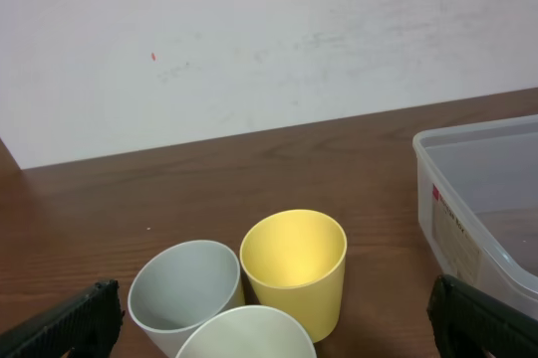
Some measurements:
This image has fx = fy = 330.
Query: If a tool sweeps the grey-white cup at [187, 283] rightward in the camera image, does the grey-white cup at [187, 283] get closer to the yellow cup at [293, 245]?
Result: yes
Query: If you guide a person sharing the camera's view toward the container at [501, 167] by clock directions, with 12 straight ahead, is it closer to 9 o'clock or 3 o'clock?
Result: 3 o'clock
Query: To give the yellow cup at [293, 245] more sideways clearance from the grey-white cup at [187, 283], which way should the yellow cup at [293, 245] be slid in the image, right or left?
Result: right
